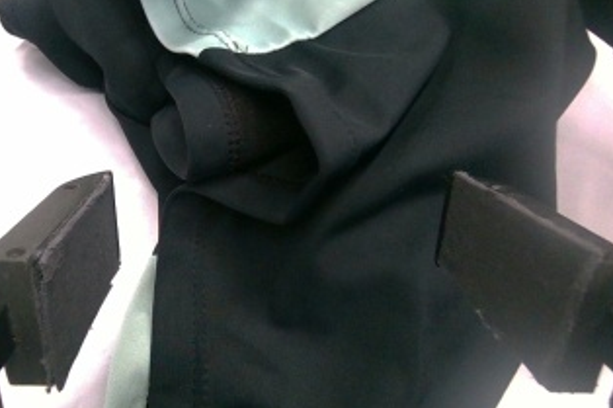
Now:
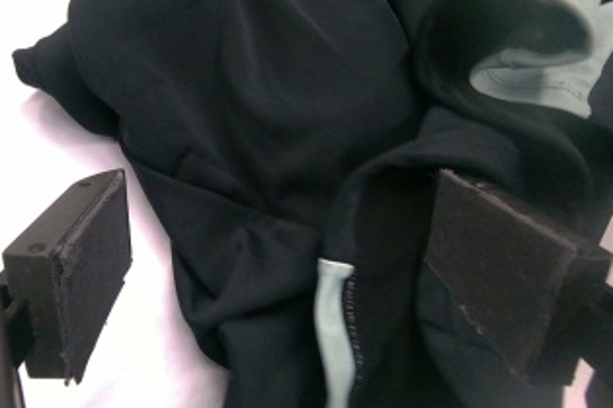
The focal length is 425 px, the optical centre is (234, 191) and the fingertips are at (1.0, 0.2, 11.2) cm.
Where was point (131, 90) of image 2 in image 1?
[110, 40]
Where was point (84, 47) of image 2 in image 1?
out of view
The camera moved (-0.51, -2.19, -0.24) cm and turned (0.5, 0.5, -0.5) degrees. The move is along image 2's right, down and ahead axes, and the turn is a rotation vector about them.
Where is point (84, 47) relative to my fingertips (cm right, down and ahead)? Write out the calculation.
In image 1: out of view, so can't triangulate
Depth by eye ≈ 16.7 cm
Right of the camera = (x - centre x) × depth / focal length = (84 - 234) × 16.7 / 425 = -5.9 cm
Down from the camera = (y - centre y) × depth / focal length = (47 - 191) × 16.7 / 425 = -5.7 cm
Offset = (right, down, depth) - fingertips = (-5.9, -5.7, 16.7) - (1.0, 0.2, 11.2) = (-6.9, -5.9, 5.5) cm
If I closed now, would that point be between the fingertips? no
